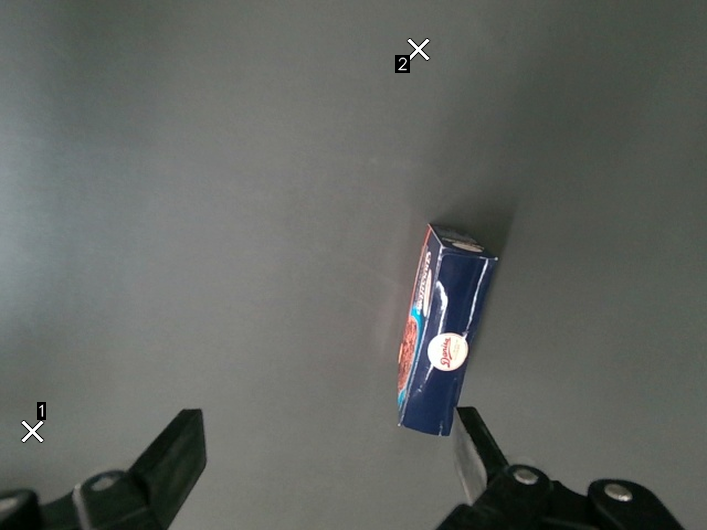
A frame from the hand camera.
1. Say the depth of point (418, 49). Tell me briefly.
37.5 centimeters.
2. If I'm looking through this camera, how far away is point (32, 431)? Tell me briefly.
Roughly 50.6 centimeters.
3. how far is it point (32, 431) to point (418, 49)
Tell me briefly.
Somewhere around 59.9 centimeters.
